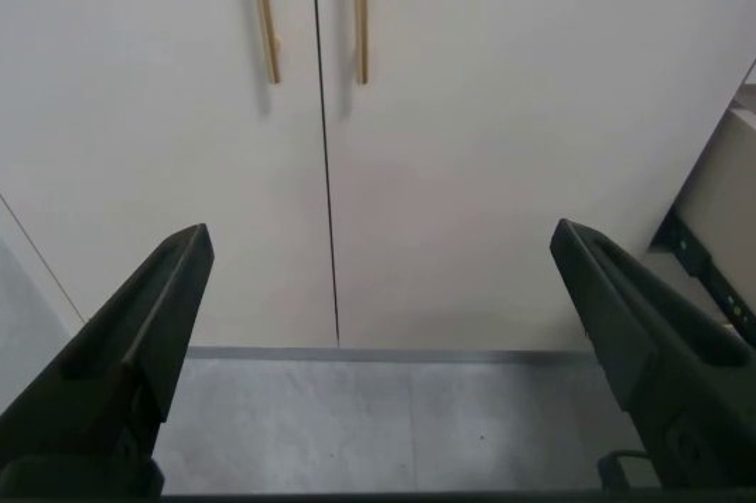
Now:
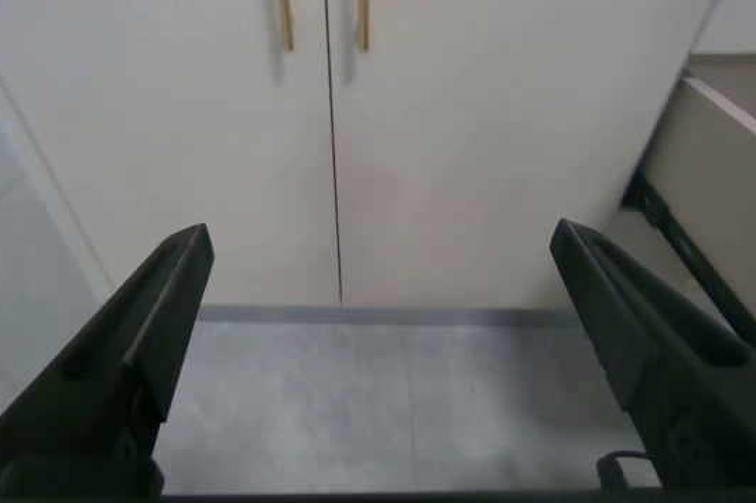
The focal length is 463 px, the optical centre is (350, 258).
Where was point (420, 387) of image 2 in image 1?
[424, 435]
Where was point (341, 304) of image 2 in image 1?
[338, 344]
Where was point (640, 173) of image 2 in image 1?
[676, 210]
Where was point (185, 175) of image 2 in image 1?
[161, 216]
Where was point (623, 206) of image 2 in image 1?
[655, 245]
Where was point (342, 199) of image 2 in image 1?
[338, 241]
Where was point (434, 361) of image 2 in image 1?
[439, 403]
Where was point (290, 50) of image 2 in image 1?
[276, 81]
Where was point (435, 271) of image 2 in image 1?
[442, 314]
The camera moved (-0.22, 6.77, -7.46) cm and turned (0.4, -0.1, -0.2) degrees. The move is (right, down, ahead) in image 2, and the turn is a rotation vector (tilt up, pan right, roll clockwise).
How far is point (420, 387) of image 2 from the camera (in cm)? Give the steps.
Same point in image 1: (424, 435)
Lens distortion: small
With the camera's turn undone = (424, 435) rotated by (-0.4, 0.1, 0.2) degrees = (424, 439)
Disparity in y = 439 − 387 = 52 px
Pixels from centre = 439 − 258 = 181 px
Depth = (focal length × move down − pixels from centre × move ahead) / disparity = (463 × 6.77 − 181 × (-7.46)) / 52 = (3134.51 − (-1350.26)) / 52 = 4484.77 / 52 = 86.2 cm
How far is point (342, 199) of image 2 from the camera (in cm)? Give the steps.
Same point in image 1: (338, 241)
Lens distortion: small
With the camera's turn undone = (338, 241) rotated by (-0.4, 0.1, 0.2) degrees = (339, 244)
Disparity in y = 244 − 199 = 45 px
Pixels from centre = 244 − 258 = -14 px
Depth = (focal length × move down − pixels from centre × move ahead) / disparity = (463 × 6.77 − (-14) × (-7.46)) / 45 = (3134.51 − 104.44) / 45 = 3030.07 / 45 = 67.3 cm
